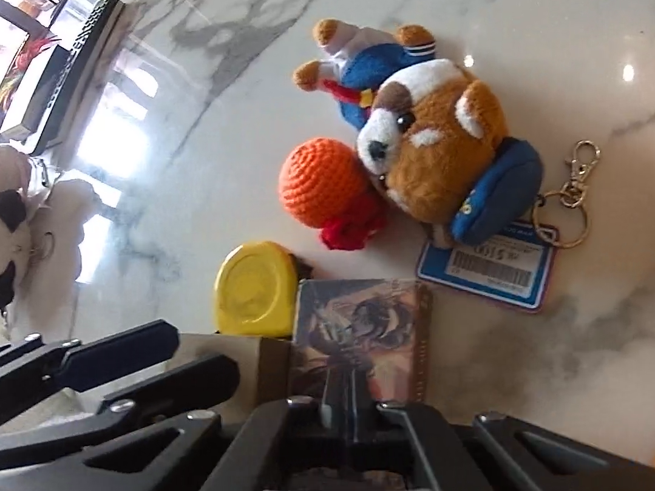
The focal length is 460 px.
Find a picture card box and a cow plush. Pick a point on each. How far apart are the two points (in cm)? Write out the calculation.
Picture card box: at (362, 325), depth ≈ 19.1 cm
Cow plush: at (1, 223), depth ≈ 35.0 cm
Offset across the image ≈ 35.6 cm
Depth offset = 35.0 - 19.1 = 15.9 cm
Straight-line distance = sqrt(offset across the image^2 + depth offset^2) = sqrt(35.6^2 + 15.9^2) = 39.0 cm
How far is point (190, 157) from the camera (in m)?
0.303
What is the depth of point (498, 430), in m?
0.084
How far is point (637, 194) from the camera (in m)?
0.173
